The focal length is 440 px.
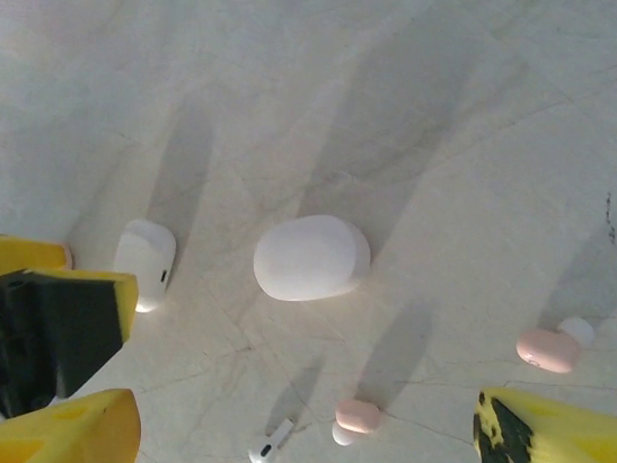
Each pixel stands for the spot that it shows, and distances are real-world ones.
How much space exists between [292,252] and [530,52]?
14.1 cm

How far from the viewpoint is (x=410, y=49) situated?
229 mm

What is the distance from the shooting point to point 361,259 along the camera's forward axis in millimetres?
211

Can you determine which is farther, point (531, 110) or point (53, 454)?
point (531, 110)

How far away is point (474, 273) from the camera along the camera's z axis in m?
0.20

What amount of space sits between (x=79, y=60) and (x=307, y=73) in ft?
0.81

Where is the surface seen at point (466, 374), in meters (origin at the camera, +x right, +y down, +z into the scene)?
(0.070, 0.064, 0.196)

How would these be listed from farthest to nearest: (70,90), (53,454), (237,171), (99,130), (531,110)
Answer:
(70,90), (99,130), (237,171), (531,110), (53,454)

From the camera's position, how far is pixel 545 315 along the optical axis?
18.4 centimetres

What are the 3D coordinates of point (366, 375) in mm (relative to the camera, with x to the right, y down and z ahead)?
(29, 72, 220)

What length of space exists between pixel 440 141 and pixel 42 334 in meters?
0.20

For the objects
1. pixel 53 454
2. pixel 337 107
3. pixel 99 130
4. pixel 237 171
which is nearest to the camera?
pixel 53 454

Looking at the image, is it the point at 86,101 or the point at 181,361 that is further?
the point at 86,101

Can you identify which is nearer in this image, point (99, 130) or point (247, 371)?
point (247, 371)

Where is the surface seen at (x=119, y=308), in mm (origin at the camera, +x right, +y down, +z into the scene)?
(-96, 39, 220)

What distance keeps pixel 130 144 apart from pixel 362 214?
0.20 m

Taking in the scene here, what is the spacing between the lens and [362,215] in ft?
0.76

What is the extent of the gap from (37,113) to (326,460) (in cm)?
40.1

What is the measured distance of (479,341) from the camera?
0.20 m

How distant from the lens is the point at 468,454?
191mm

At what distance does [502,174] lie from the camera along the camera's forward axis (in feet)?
0.66

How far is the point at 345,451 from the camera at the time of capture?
220 mm

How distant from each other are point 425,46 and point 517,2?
4.3cm
